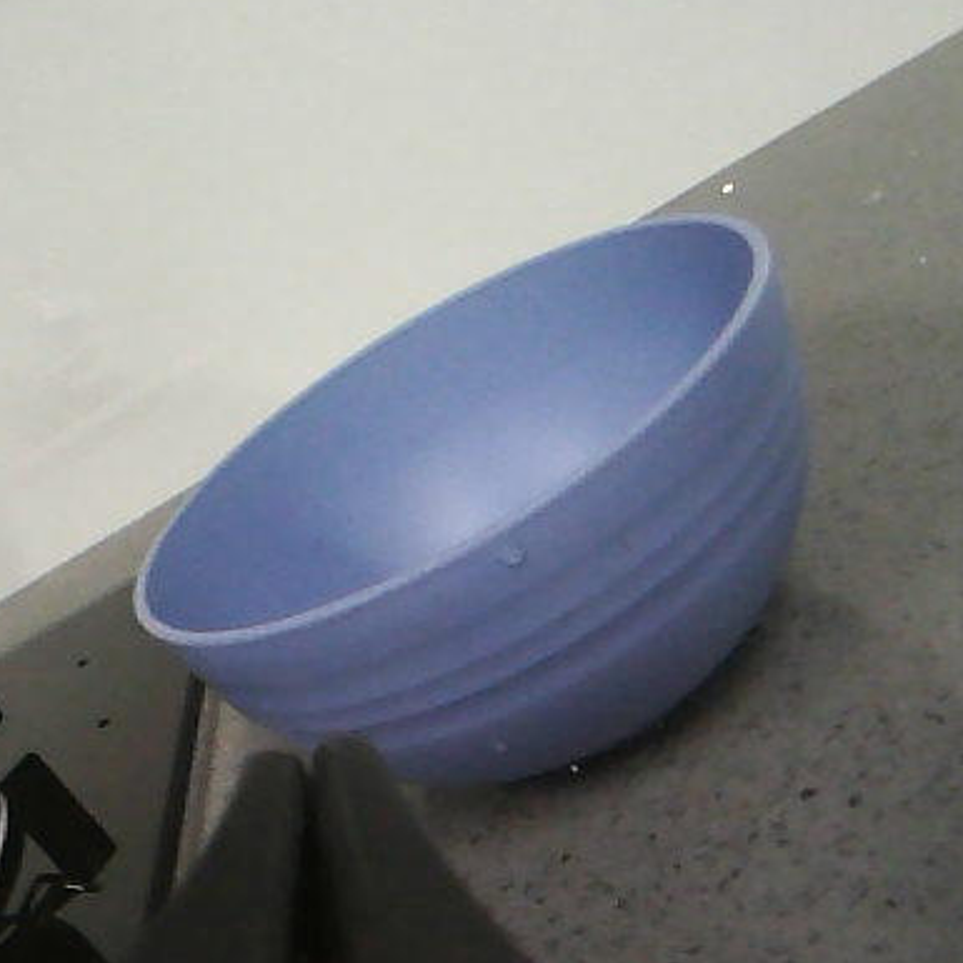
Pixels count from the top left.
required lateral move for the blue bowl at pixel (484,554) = Right.
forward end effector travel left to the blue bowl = 77 mm.
